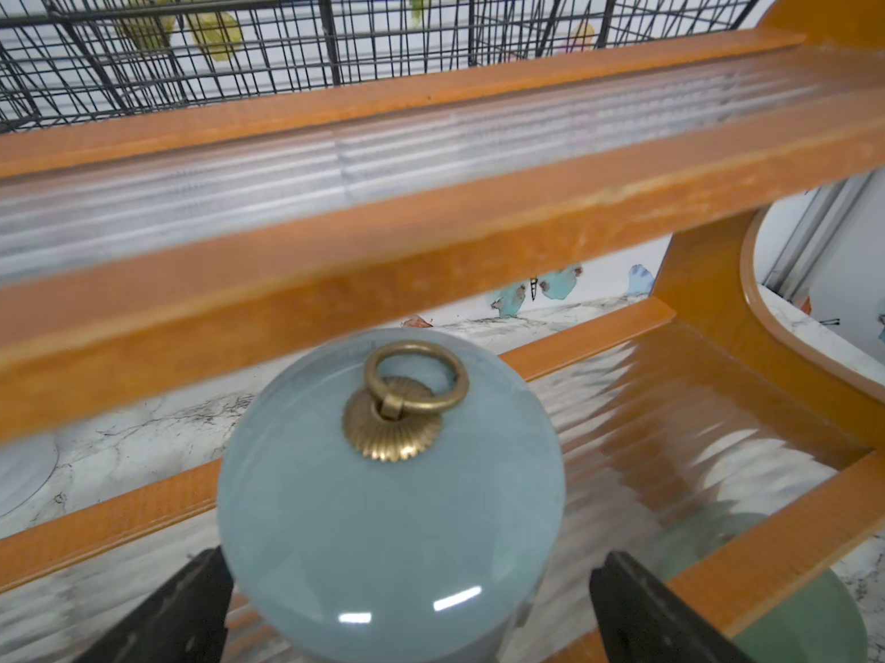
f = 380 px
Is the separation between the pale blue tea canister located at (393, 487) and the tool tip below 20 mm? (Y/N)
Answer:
N
